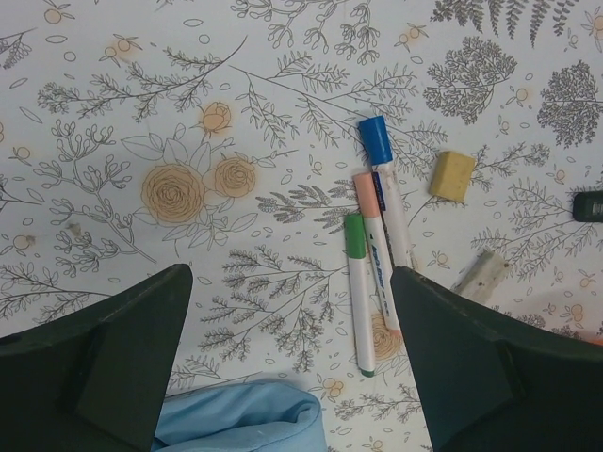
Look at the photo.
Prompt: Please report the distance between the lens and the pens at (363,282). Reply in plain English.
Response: From where the picture was taken, the pens at (363,282) is about 261 mm away.

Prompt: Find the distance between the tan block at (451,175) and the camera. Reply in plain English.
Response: The distance between the lens and the tan block at (451,175) is 257 mm.

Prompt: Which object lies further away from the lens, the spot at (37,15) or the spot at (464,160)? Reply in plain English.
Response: Of the spot at (37,15) and the spot at (464,160), the one farther from the camera is the spot at (464,160).

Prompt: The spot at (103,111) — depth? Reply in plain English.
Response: The spot at (103,111) appears at a camera distance of 224 mm.

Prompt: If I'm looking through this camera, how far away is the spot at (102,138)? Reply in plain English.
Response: In camera coordinates, the spot at (102,138) has a depth of 226 mm.

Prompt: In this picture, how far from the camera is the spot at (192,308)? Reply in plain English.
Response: The spot at (192,308) appears at a camera distance of 252 mm.

